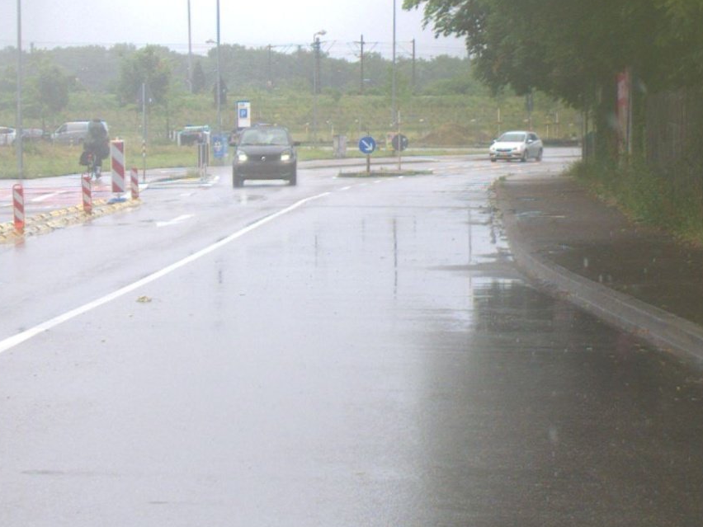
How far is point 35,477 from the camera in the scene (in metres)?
12.2

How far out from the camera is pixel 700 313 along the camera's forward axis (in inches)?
850

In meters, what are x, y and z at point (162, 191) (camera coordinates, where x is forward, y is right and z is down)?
(54.82, -3.68, -1.38)

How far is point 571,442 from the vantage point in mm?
68919

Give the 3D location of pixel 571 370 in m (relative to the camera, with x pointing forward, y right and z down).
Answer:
(68.94, 5.35, 2.59)

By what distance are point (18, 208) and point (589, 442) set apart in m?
29.5

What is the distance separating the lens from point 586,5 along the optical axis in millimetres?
34959

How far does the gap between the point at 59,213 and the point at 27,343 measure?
27959mm

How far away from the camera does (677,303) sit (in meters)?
22.5

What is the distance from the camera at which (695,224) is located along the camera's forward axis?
3572 centimetres

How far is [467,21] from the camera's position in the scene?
69.9 m

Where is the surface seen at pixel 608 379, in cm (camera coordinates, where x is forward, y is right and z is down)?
(6900, 624, 281)

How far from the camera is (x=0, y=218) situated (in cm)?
4258

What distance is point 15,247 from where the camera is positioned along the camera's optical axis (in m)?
39.4
